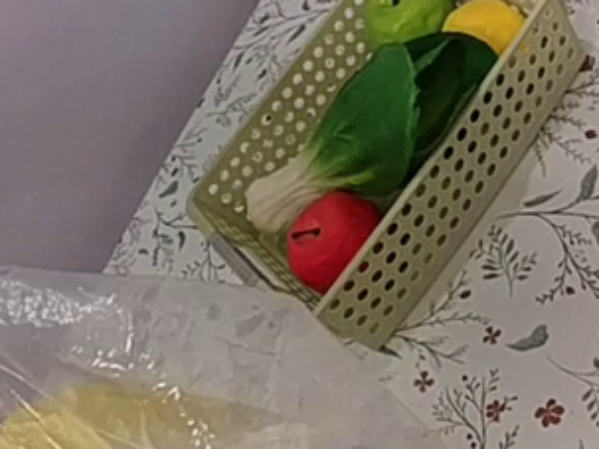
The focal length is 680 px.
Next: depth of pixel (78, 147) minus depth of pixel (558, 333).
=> 402 millimetres.
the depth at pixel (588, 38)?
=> 469 millimetres.
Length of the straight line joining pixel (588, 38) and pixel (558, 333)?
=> 232 millimetres.
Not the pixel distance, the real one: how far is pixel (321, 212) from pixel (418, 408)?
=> 149 millimetres.
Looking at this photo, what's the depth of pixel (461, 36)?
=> 417 millimetres.
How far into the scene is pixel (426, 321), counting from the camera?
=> 456 millimetres.
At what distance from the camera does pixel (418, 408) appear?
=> 427 millimetres.
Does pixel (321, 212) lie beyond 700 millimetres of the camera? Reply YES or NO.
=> NO.
